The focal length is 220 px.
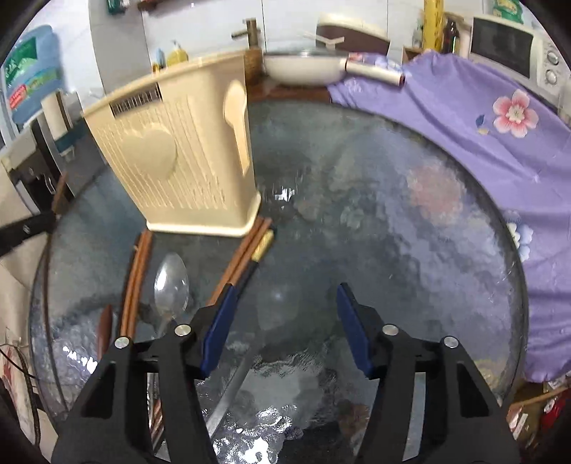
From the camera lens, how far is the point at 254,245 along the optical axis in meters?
0.19

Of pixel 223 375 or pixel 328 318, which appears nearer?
pixel 223 375

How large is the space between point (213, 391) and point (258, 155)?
295 millimetres

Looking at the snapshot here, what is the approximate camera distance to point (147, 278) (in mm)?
181

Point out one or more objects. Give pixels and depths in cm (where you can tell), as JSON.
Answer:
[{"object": "purple flowered cloth", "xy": [481, 118]}, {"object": "grey handle", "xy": [232, 386], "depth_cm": 12.1}, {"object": "metal spoon", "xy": [171, 282], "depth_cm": 15.5}, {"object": "holder", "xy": [185, 150], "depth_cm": 14.5}]

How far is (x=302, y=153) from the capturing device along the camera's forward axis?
1.008 ft

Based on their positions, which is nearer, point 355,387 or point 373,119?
point 355,387

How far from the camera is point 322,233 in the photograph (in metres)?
0.20

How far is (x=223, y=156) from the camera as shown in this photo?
0.495ft

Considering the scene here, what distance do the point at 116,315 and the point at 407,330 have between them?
0.26 meters

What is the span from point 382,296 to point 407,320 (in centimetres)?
3.0

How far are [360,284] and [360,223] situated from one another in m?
0.07

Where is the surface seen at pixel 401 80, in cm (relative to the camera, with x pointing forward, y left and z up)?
(43.1, -31.5, 40.8)

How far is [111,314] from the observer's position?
147 millimetres

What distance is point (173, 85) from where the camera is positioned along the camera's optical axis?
10.4 cm

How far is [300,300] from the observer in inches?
6.43

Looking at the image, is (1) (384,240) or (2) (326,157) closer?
(1) (384,240)

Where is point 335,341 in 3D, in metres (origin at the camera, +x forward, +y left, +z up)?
(0.140, -0.036, -0.079)
